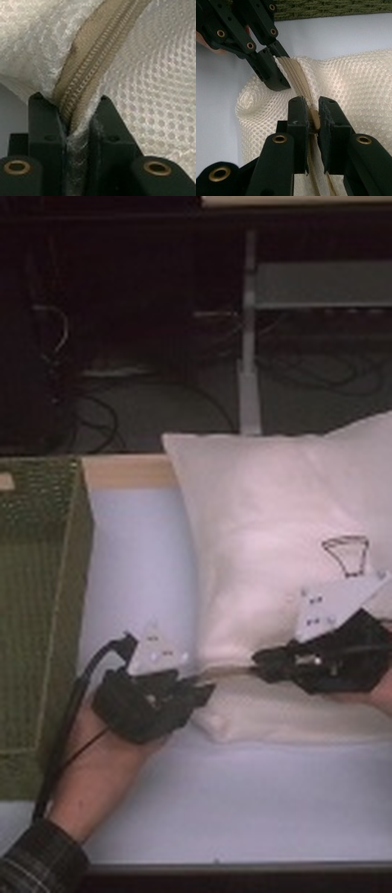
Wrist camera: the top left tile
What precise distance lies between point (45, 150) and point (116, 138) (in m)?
0.017

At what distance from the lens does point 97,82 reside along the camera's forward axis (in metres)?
0.093

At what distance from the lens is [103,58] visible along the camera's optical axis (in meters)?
0.094

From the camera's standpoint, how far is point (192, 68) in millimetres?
156

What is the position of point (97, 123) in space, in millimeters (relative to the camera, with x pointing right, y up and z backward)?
(-1, -7, -85)

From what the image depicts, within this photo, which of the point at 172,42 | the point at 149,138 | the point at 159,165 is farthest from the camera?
the point at 172,42

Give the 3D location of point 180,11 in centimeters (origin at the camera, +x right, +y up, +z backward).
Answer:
(4.0, 4.4, -17.3)

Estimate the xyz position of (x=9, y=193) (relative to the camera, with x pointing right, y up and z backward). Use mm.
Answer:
(-17, -18, -60)

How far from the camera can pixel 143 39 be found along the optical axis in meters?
0.153

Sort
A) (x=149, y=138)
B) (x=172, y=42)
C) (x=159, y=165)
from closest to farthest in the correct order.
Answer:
(x=159, y=165) < (x=149, y=138) < (x=172, y=42)

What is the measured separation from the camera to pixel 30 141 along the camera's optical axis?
74 millimetres

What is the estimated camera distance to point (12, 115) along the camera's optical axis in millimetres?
142

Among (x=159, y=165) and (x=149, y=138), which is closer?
(x=159, y=165)

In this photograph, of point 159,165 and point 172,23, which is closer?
point 159,165

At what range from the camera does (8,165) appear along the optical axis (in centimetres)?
6.9

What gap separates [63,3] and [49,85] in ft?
0.083

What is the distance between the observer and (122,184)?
77mm

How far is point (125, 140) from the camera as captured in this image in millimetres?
78

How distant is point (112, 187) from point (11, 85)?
0.065m

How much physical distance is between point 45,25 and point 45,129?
0.032 meters

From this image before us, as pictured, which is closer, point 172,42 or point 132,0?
point 132,0

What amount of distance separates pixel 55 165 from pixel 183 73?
0.303ft

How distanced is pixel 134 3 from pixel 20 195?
2.65 inches
